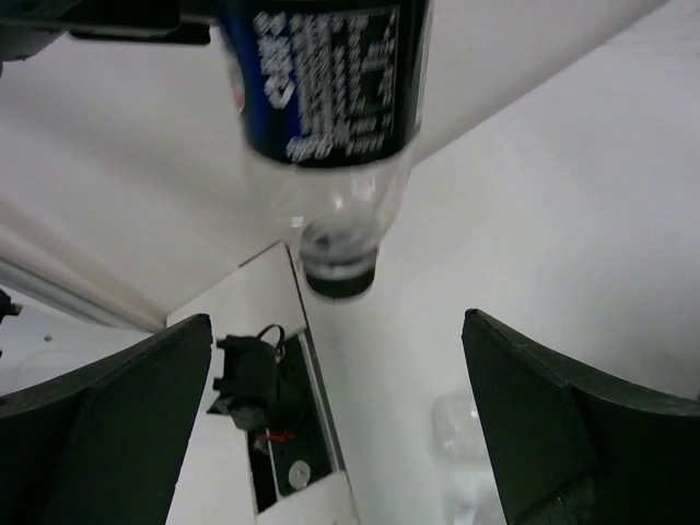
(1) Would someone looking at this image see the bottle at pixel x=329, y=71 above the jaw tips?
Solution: yes
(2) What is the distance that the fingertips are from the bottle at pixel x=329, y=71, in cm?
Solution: 8.1 cm
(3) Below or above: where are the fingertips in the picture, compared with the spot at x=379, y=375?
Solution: above
